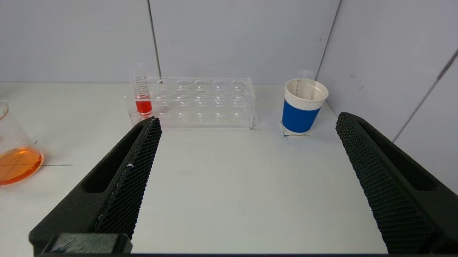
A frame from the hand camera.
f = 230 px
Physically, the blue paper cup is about 10.8 cm in length.
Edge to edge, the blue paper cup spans 6.3 cm.
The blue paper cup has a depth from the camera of 44.6 cm.
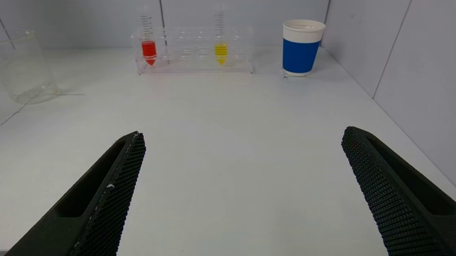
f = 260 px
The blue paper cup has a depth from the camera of 45.5 cm.
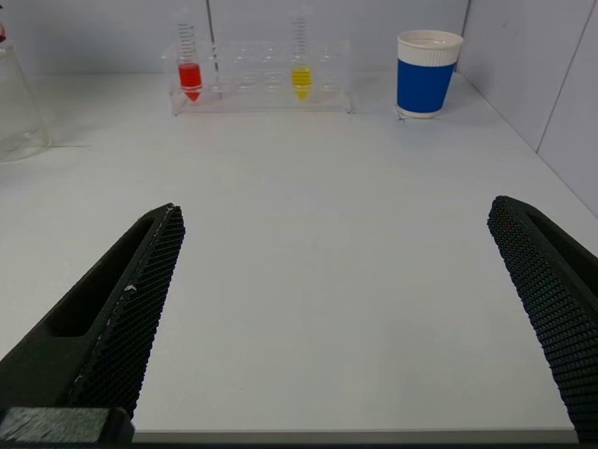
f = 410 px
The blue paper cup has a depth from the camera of 45.4 cm.
